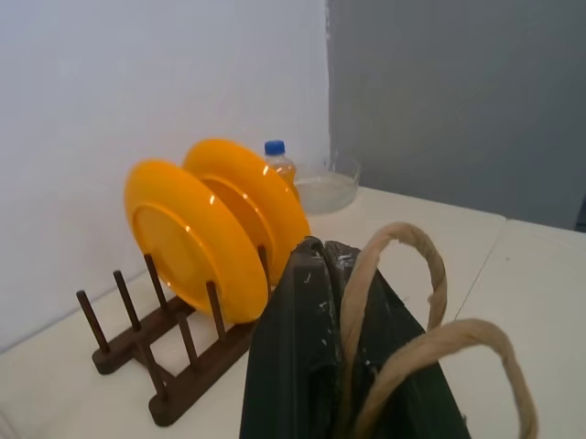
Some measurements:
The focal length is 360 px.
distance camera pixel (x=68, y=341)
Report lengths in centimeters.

Pixel (x=68, y=341) has a depth from the camera of 41.3 centimeters.

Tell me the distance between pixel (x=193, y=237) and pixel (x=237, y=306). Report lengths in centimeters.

distance from pixel (x=193, y=237) to pixel (x=237, y=306) is roughly 8.5 centimeters

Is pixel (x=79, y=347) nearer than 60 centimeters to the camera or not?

Yep.

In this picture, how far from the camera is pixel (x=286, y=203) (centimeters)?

The camera is separated from pixel (x=286, y=203) by 34.7 centimeters.

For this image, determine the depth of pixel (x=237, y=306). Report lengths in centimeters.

In this image, the depth of pixel (x=237, y=306) is roughly 34.3 centimeters.

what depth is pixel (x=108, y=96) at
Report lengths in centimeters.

Pixel (x=108, y=96) sits 43.3 centimeters from the camera.

